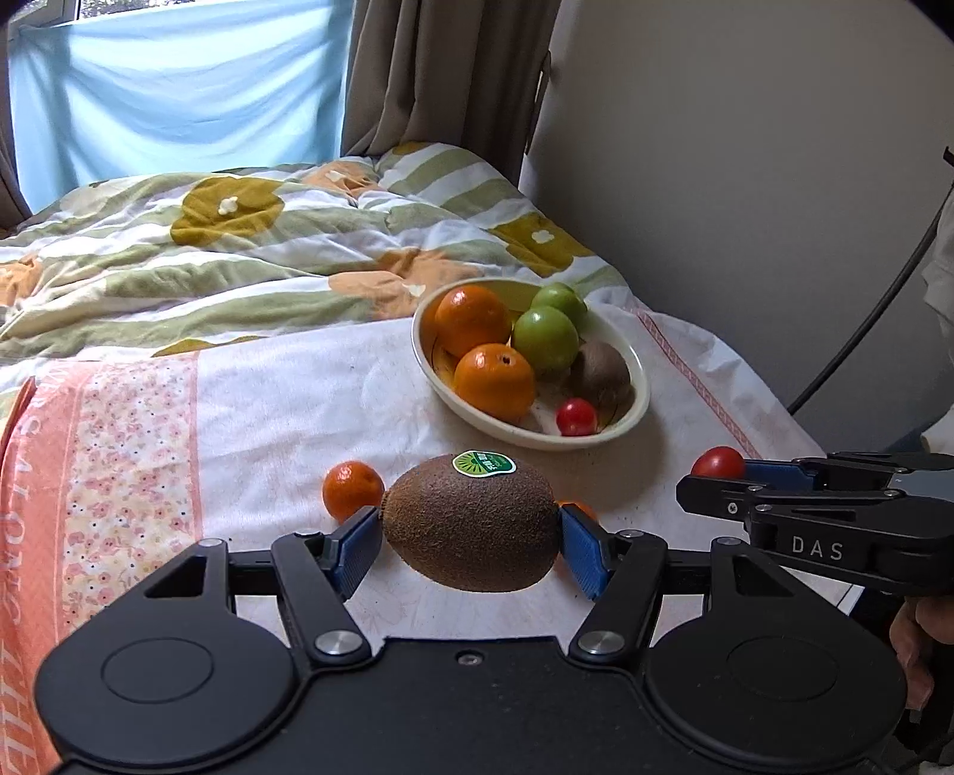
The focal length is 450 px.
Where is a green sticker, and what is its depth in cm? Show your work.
Pixel: (475, 464)
Opposite edges: (452, 462), (515, 467)
Size in the image = sqrt((515 - 452)^2 + (467 - 462)^2) = 63 px
Actual size: about 2.1 cm
Depth = focal length * actual size / size in the image = 450 * 2.1 / 63 = 15.0 cm
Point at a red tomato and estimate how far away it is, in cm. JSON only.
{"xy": [720, 464], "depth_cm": 19.5}
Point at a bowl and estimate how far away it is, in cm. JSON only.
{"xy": [627, 410], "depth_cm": 34.5}
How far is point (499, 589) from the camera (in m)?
0.136
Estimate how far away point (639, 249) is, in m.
1.061
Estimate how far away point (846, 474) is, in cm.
16.3
